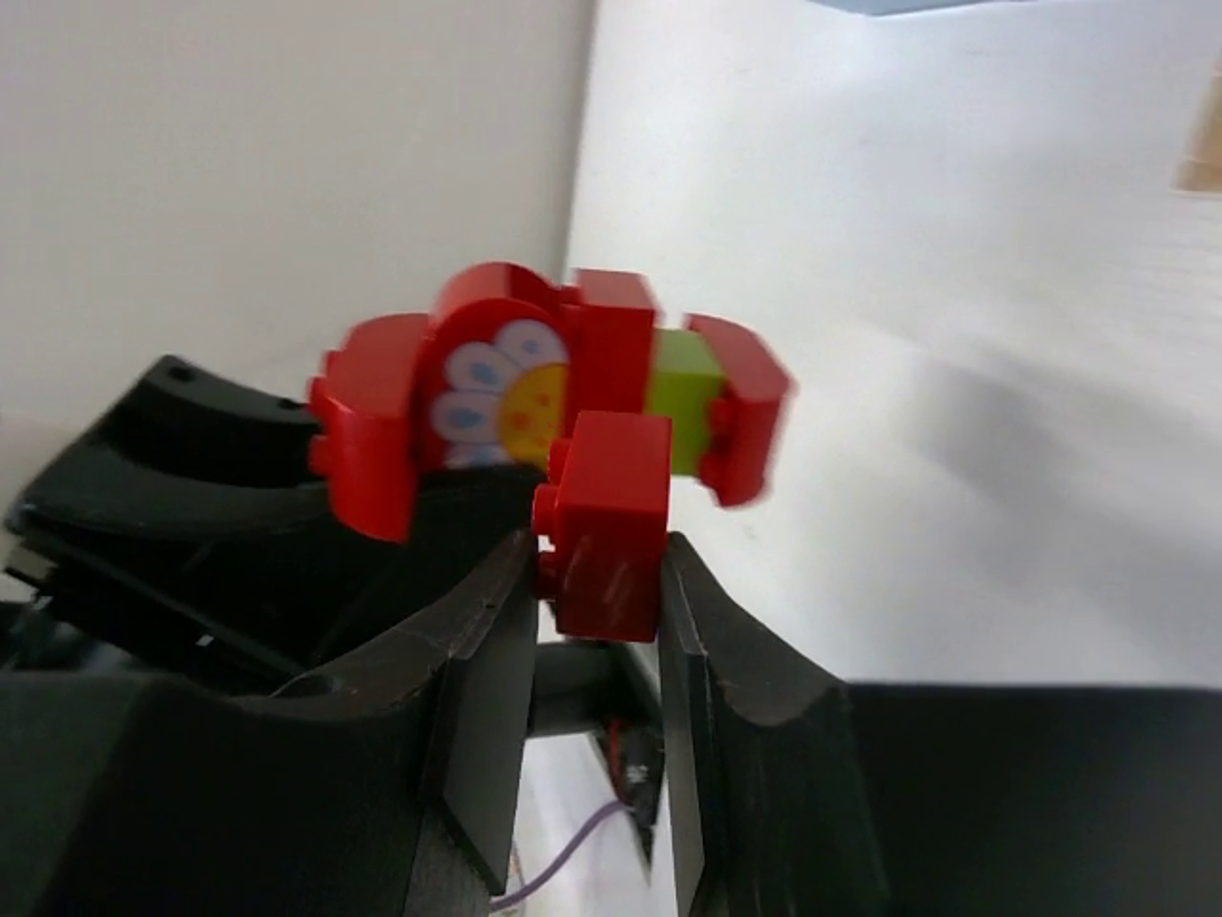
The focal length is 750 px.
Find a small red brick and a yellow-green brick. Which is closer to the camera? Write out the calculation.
Small red brick: pixel (615, 512), depth ≈ 12.6 cm
Yellow-green brick: pixel (682, 388), depth ≈ 19.3 cm
Compare the depths: 12.6 < 19.3
Closer: small red brick
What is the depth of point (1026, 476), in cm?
21.8
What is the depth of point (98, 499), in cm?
17.0
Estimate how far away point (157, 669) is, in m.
0.197
